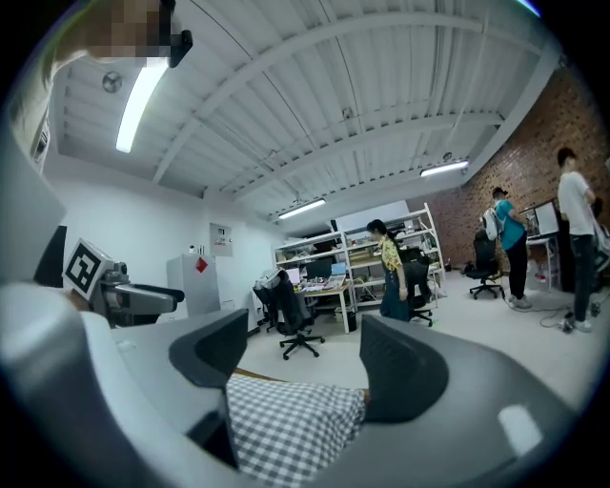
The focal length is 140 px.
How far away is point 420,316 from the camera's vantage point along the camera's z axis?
132.4 centimetres
